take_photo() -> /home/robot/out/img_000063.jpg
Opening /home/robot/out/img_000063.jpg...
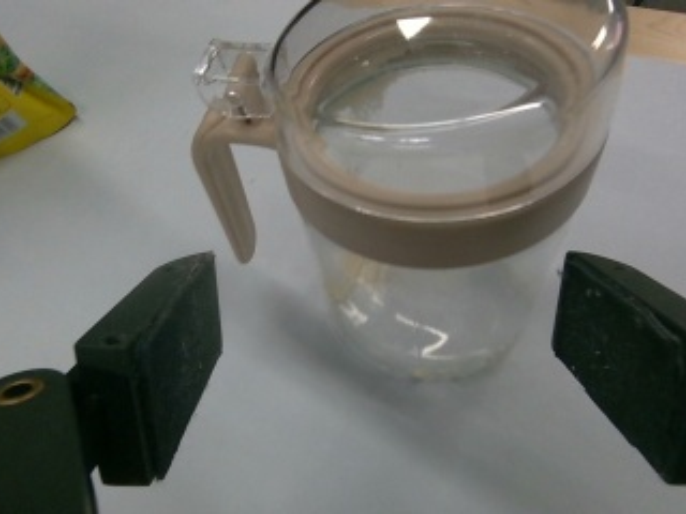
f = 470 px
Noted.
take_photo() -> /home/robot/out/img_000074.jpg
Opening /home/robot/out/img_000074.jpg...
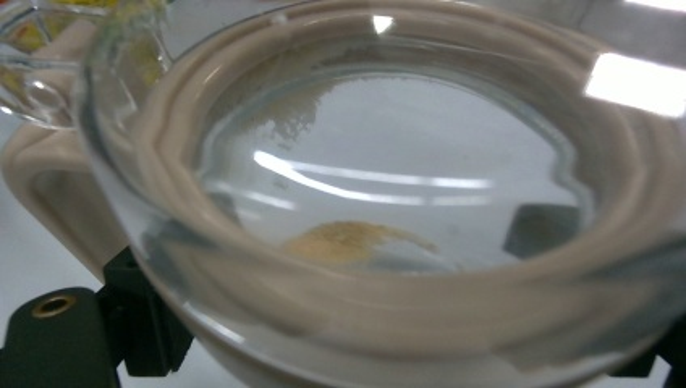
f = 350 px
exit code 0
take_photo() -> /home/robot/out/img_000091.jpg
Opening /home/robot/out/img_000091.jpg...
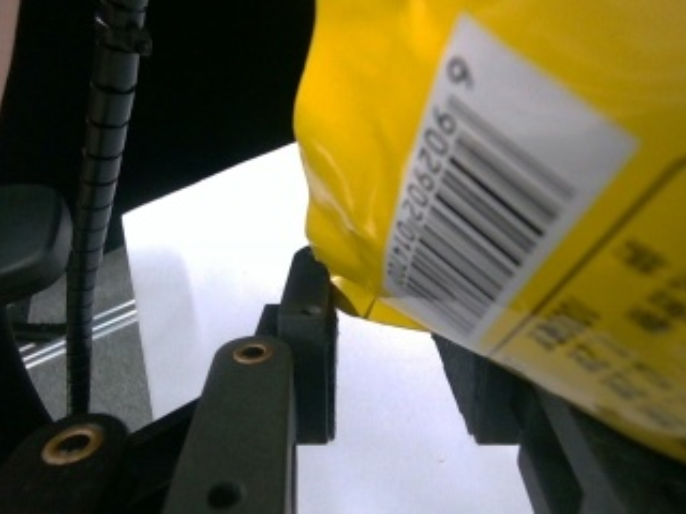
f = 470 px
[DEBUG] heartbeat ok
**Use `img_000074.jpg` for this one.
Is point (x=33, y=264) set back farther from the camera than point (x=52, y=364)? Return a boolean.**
true

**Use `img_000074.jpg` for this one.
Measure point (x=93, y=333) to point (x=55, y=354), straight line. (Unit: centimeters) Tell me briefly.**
Best guess: 0.5 centimetres.

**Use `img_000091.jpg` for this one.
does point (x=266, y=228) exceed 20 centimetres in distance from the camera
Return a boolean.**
true

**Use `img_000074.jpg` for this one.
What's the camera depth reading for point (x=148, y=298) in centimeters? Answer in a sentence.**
Point (x=148, y=298) sits about 6.6 centimetres away.

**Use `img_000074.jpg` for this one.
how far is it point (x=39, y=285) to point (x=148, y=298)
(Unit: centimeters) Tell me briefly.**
16.8 centimetres

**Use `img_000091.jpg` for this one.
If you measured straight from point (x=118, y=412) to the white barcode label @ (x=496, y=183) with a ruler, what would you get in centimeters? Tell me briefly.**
Around 112.0 centimetres.

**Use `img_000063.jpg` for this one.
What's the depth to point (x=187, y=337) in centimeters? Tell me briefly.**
Around 8.2 centimetres.

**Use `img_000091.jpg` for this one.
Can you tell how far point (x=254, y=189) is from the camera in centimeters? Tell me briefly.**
Approximately 36.2 centimetres.

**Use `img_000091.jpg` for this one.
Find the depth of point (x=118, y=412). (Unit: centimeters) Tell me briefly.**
Somewhere near 99.6 centimetres.

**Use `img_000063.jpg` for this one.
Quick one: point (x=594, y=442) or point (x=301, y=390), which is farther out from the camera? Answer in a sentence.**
I think point (x=301, y=390).

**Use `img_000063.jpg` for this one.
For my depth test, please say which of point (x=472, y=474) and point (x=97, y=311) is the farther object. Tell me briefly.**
Point (x=97, y=311), I'd say.

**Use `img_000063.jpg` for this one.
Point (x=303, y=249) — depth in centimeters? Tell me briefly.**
Roughly 20.5 centimetres from the viewpoint.

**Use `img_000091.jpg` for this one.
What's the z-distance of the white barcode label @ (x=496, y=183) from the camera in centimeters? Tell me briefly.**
Roughly 5.0 centimetres from the viewpoint.

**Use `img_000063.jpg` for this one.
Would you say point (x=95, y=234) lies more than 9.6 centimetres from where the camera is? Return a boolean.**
true

